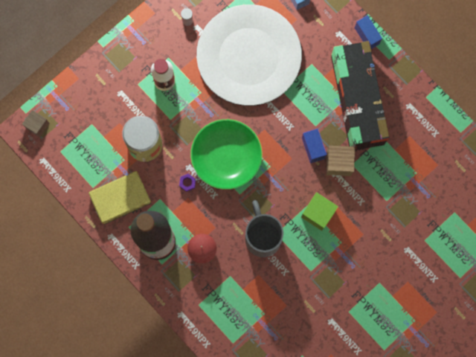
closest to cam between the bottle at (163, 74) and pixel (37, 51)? Of the bottle at (163, 74) and pixel (37, 51), nearest the camera position is the bottle at (163, 74).
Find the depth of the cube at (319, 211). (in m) The distance from the camera to the cube at (319, 211) is 2.02 m.
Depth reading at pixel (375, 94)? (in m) Pixel (375, 94) appears at a camera distance of 2.05 m.
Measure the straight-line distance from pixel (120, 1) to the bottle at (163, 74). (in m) The actual distance between pixel (120, 1) and the bottle at (163, 74) is close to 1.12 m.
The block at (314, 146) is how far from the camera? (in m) In this image, the depth of the block at (314, 146) is roughly 2.05 m.
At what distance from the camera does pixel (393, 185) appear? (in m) Along the camera's viewing axis, pixel (393, 185) is 2.08 m out.
